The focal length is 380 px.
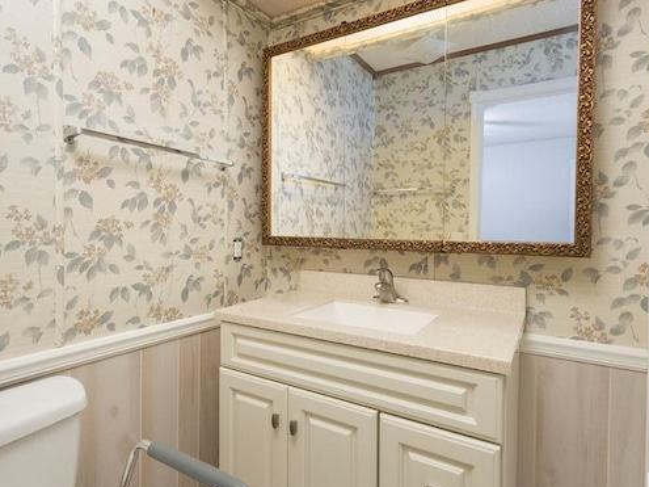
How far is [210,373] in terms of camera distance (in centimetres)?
152

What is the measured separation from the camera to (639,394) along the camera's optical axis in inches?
44.2

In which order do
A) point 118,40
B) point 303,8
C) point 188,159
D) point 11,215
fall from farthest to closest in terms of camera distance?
point 303,8
point 188,159
point 118,40
point 11,215

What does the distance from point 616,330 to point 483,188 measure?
59 cm

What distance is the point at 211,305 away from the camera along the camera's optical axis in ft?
4.97

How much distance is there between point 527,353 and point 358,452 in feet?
2.17

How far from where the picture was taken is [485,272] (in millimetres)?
1343

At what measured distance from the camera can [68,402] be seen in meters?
0.88

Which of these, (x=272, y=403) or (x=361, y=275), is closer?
(x=272, y=403)

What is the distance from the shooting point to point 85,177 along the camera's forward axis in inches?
43.6

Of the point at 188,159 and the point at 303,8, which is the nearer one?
the point at 188,159

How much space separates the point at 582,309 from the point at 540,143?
54 centimetres

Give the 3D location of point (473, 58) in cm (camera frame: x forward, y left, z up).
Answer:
(131, -52, 65)

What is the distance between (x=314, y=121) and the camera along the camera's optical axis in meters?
1.65

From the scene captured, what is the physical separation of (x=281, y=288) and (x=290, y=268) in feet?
0.35

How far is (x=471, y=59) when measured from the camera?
1.31m

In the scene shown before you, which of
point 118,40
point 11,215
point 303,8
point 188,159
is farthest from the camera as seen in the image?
point 303,8

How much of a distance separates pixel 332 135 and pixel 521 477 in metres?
1.43

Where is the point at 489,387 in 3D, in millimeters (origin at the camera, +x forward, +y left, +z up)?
(883, -386, -337)

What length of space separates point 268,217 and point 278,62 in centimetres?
70

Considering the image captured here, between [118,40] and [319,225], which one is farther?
[319,225]

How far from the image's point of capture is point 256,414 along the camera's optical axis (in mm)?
1225

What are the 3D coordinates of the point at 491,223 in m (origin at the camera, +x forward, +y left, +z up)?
(1.28, -0.57, 0.07)
